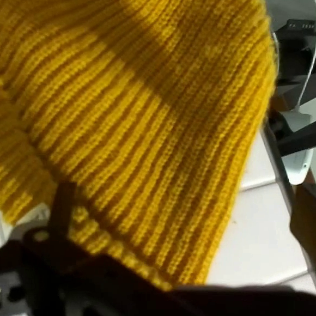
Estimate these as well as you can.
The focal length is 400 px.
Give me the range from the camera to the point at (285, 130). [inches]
34.6 in
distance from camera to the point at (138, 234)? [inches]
6.6 in
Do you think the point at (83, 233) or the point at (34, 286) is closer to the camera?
The point at (34, 286)
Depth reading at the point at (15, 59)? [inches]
6.6 in
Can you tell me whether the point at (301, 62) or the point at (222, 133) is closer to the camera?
The point at (222, 133)
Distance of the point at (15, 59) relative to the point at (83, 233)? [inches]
3.2 in
